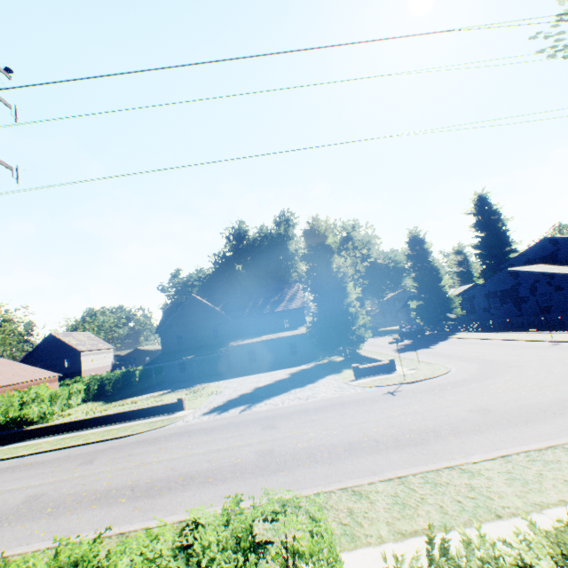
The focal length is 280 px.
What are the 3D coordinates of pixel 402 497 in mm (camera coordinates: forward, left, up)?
(6207, -2589, -4665)

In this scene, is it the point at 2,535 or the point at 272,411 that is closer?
the point at 2,535

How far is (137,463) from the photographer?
36.6 feet

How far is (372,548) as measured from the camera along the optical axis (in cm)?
499

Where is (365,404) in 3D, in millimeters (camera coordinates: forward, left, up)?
(13555, -3876, -5740)

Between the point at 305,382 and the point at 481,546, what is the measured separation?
18.7m

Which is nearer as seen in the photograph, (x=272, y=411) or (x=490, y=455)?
(x=490, y=455)

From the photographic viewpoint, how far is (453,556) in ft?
11.1

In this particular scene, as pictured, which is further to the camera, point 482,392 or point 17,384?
point 17,384

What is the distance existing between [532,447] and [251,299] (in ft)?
124

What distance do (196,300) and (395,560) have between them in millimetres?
39278

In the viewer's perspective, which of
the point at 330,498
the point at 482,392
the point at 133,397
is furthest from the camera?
the point at 133,397

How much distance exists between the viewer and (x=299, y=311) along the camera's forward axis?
40.0m

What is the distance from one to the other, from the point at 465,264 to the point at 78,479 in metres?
77.7

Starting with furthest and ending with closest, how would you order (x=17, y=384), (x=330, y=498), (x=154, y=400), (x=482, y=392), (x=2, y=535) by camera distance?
(x=17, y=384)
(x=154, y=400)
(x=482, y=392)
(x=2, y=535)
(x=330, y=498)

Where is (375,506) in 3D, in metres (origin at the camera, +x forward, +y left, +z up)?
(6.07, -1.96, -4.75)

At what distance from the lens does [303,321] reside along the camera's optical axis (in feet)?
131

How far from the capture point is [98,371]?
5719cm

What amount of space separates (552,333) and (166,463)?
29.5m

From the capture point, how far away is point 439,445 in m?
8.45

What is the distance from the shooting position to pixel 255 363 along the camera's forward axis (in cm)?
3394

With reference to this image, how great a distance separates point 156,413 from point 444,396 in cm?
1709

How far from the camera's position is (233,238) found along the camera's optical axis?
5909 centimetres
